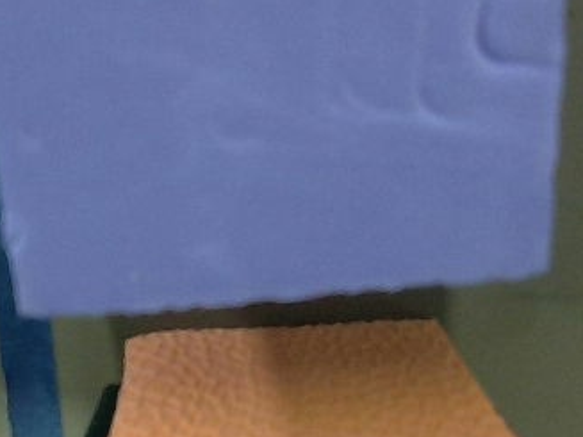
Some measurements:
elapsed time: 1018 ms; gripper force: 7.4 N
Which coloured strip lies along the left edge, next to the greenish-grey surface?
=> A blue strip
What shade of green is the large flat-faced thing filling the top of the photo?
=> It isn't green; it's bluish-purple.
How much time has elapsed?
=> 1018 ms
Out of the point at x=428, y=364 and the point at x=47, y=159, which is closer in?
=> The point at x=47, y=159
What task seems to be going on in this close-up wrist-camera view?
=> The gripper seems to be handling or lining up coloured blocks.
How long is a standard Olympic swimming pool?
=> 50 metres
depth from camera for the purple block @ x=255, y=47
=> 0.084 m
